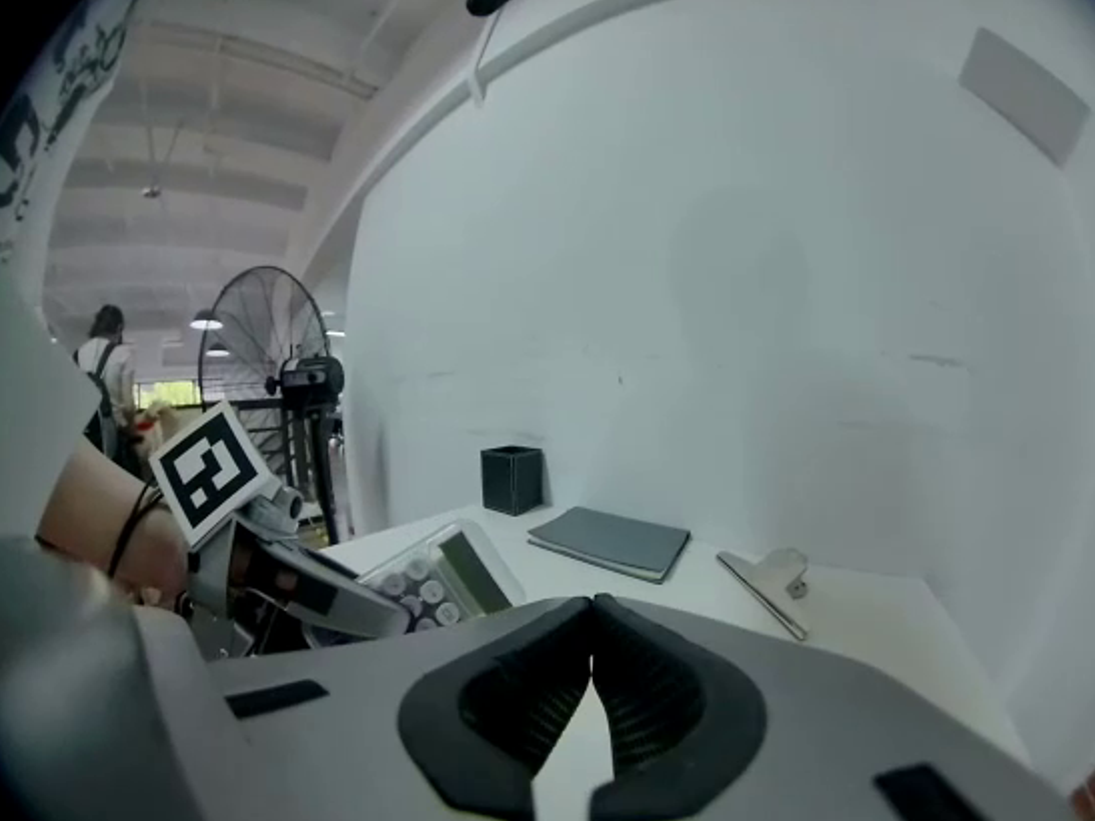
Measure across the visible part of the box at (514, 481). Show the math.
True size ≈ 12.3 cm
Edge pixels: (483, 481), (543, 481)
Size in pixels = 543 − 483 = 60 px
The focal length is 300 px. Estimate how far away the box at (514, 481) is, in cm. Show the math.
Distance from the camera = focal length × true size ÷ size in pixels = 300 × 12.3 ÷ 60 = 61.5 cm
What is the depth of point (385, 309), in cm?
105.8
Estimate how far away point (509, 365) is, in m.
0.678
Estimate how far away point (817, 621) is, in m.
0.266
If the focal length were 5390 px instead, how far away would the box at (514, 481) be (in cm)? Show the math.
Distance from the camera = focal length × true size ÷ size in pixels = 5390 × 12.3 ÷ 60 = 1105.0 cm
